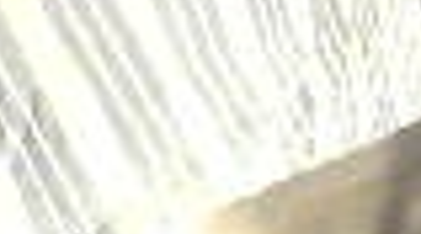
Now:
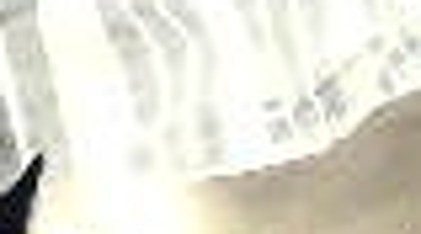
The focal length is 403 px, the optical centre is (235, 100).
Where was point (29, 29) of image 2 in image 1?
[87, 174]
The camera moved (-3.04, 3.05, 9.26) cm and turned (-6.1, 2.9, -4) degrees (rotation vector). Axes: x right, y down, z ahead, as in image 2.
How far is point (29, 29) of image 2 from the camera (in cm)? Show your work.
In image 1: (87, 174)
Lens distortion: too large to triangulate
Depth ≈ 10.2 cm
